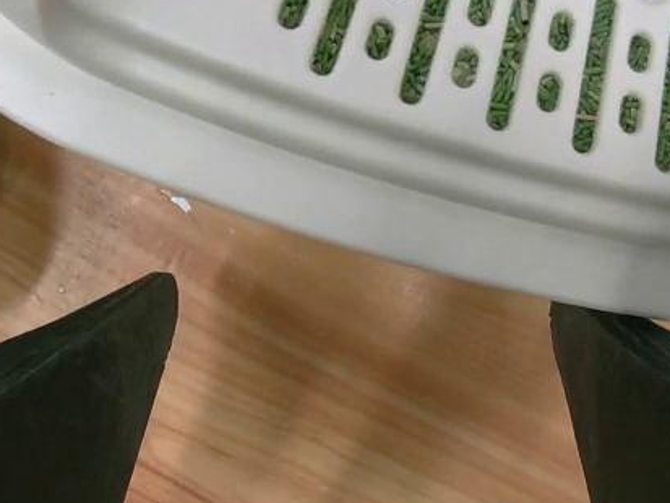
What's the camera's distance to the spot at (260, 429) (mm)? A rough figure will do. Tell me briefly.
Estimated at 185mm.

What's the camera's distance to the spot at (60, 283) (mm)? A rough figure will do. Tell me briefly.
Estimated at 181mm.

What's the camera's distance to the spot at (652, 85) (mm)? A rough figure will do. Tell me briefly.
Estimated at 84mm.

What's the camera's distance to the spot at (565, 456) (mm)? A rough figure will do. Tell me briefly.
Estimated at 187mm.

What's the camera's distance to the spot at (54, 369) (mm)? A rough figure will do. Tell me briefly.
Estimated at 101mm.

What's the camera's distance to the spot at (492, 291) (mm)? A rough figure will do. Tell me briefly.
Estimated at 183mm.

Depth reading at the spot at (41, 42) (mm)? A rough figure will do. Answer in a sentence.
The depth is 85mm.

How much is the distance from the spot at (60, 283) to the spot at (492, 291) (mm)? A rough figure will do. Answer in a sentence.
The distance is about 121mm.

